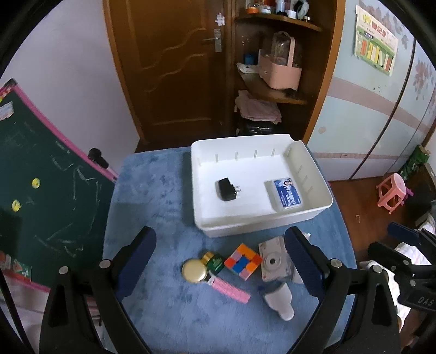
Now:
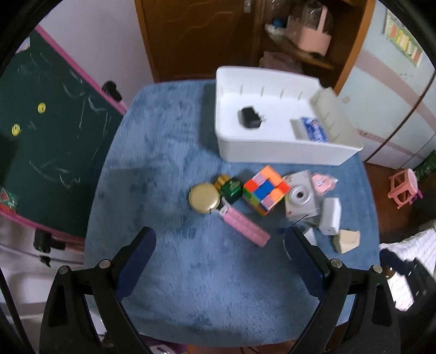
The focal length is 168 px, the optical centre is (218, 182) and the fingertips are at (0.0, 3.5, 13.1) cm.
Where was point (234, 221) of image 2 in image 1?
[220, 288]
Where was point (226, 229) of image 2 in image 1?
[215, 293]
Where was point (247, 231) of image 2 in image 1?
[232, 294]
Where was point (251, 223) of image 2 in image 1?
[234, 288]
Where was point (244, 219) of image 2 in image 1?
[228, 286]
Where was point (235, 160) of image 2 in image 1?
[216, 236]
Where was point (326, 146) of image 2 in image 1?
[294, 215]
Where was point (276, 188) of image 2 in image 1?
[251, 262]
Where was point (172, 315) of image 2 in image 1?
out of view
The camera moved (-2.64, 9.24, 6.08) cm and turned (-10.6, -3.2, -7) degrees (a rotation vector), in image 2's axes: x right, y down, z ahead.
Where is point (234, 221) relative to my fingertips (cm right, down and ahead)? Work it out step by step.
Match in image 1: (220, 288)
Lens distortion: too large to triangulate
Depth by eye ≈ 25.8 cm
Right of the camera ≈ 2.5 cm
Down from the camera ≈ 6.2 cm
Offset = (right, down, depth) - fingertips = (2.5, 6.2, 25.8) - (0.0, 3.5, 13.1) = (2.5, 2.7, 12.7) cm
Between the fingers? no
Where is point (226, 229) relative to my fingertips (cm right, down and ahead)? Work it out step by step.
Match in image 1: (215, 293)
Lens distortion: too large to triangulate
Depth by eye ≈ 27.1 cm
Right of the camera ≈ 1.3 cm
Down from the camera ≈ 7.9 cm
Offset = (right, down, depth) - fingertips = (1.3, 7.9, 27.1) - (0.0, 3.5, 13.1) = (1.3, 4.4, 14.0) cm
Between the fingers? no
